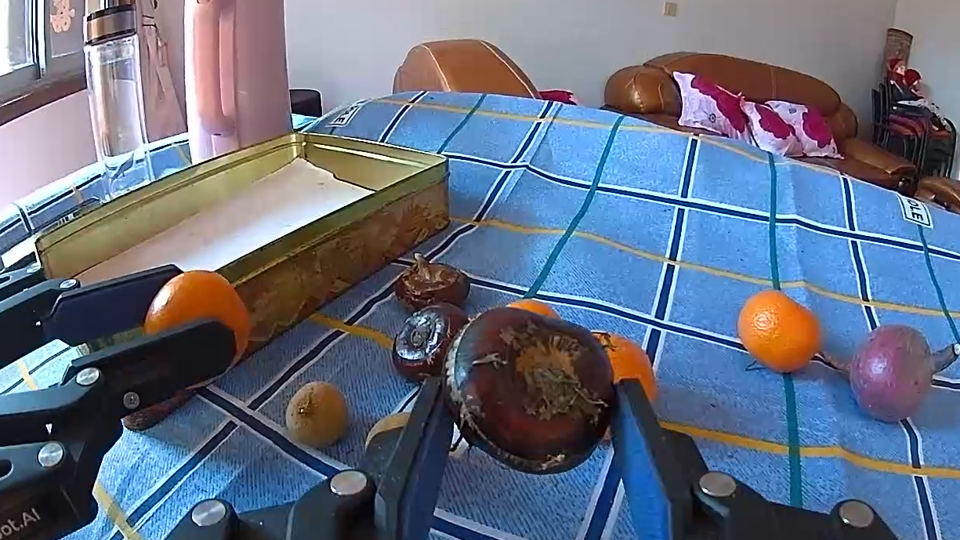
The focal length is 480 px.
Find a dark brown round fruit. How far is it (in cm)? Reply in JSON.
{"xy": [530, 389], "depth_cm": 10.1}
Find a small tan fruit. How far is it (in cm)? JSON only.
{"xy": [316, 413], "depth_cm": 16.6}
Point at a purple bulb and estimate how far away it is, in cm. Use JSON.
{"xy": [891, 370], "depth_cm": 18.0}
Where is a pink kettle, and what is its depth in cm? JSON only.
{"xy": [237, 64], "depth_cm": 41.0}
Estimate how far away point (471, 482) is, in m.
0.168
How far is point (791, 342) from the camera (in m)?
0.213
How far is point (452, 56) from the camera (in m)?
1.396
